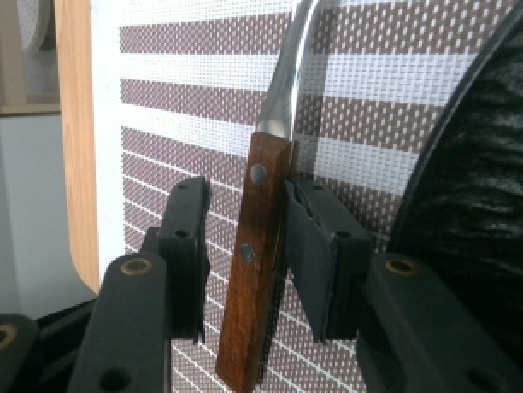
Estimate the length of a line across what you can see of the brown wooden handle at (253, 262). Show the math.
True span ≈ 1.3 cm
Opposite edges: (233, 259), (276, 266)
Apparent span = √((276 - 233)² + (266 - 259)²) = 44 px
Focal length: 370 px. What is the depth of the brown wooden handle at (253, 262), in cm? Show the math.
Depth = focal length × true span / apparent span = 370 × 1.3 / 44 = 10.9 cm
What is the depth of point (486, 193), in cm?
6.2
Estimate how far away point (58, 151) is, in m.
1.198
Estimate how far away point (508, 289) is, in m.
0.064
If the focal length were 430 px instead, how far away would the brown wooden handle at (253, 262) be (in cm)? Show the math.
Depth = focal length × true span / apparent span = 430 × 1.3 / 44 = 12.7 cm
